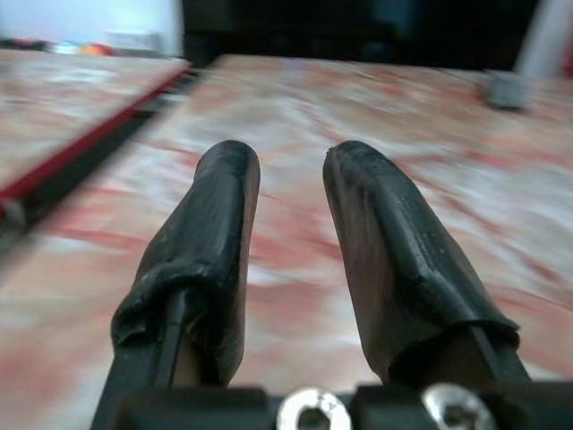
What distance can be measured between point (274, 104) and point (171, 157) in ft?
0.722

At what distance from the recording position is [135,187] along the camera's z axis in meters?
0.315

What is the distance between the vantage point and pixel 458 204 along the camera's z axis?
1.037 feet

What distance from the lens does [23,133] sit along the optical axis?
16.90 inches

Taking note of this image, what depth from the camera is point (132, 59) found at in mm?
864

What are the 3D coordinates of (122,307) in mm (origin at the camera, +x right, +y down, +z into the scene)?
(-32, 19, 71)

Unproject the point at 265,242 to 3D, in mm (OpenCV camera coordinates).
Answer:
(-13, 22, 252)

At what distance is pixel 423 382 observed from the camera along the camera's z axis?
74 mm

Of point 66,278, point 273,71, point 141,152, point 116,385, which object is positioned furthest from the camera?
point 273,71

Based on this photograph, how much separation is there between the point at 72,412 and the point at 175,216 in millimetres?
135

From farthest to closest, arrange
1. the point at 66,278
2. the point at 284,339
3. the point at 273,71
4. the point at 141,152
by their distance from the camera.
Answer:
the point at 273,71
the point at 141,152
the point at 66,278
the point at 284,339

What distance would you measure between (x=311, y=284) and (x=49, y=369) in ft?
0.453

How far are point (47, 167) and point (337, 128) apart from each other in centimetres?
33.3

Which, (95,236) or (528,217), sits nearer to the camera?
(95,236)

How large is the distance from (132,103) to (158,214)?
1.214 feet

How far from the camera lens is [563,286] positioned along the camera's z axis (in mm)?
237

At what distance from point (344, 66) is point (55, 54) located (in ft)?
2.267

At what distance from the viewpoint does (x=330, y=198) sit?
0.323ft

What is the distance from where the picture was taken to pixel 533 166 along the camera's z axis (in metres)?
0.396

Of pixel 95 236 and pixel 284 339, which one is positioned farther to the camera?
pixel 95 236

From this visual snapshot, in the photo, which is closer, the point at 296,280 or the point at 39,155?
the point at 296,280

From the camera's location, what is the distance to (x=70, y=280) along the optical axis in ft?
0.714

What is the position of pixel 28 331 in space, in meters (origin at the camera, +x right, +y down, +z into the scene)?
(-0.131, 0.062, 0.186)
